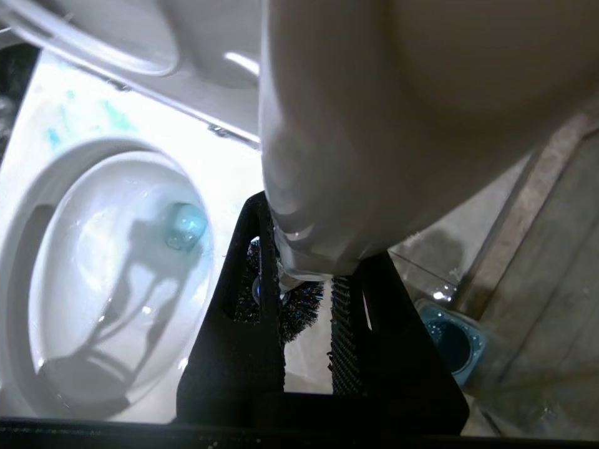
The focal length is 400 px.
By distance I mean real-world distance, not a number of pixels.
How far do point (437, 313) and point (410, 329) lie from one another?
587 mm

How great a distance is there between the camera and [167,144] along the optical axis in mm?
449

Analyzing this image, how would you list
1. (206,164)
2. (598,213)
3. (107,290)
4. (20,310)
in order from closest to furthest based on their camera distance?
1. (206,164)
2. (20,310)
3. (107,290)
4. (598,213)

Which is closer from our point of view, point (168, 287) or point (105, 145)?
point (105, 145)

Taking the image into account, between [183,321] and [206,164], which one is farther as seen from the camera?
[183,321]

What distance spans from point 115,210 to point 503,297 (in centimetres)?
66.6

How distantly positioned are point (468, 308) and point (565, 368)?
0.598 feet

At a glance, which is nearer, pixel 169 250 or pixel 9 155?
pixel 9 155

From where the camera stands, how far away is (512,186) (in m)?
0.79

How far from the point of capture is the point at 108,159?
52.3 cm

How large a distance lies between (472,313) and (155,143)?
0.61m

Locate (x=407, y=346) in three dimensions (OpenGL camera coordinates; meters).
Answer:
(0.021, -0.024, -0.081)

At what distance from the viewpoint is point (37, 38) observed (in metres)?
0.42

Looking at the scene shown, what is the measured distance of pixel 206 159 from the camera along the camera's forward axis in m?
0.44

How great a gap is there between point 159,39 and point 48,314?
1.462 ft

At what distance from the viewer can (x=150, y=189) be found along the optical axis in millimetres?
595

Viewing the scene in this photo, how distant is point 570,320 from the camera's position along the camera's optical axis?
730 millimetres

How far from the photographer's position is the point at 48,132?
1.554 ft

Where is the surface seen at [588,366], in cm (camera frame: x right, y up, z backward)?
(48.3, -24.0, -72.1)

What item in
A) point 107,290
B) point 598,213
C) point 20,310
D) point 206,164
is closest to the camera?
point 206,164

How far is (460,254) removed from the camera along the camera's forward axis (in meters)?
0.79

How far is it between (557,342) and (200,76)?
2.418 feet

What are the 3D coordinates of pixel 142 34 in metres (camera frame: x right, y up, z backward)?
(-0.127, 0.154, -0.314)
